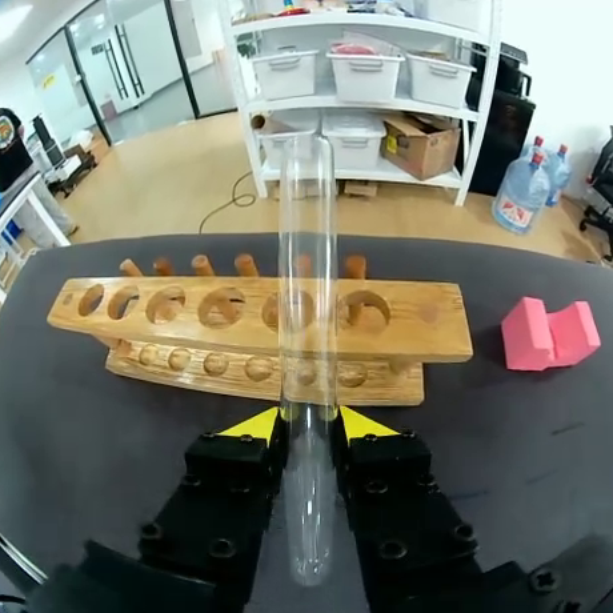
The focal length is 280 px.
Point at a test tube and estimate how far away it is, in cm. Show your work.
Position in the image: (305, 227)
Edge pixels: (280, 361), (336, 361)
Size in the image = 336 - 280 = 56 px
Physical size ≈ 2.0 cm
Distance = focal length * physical size / size in the image = 280 * 2.0 / 56 = 10.0 cm
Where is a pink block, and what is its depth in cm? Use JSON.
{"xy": [528, 343], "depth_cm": 15.4}
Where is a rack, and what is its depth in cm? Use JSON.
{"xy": [256, 100], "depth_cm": 103.5}
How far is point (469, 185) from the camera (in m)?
1.439
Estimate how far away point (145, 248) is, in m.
0.265
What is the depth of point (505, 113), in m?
0.966
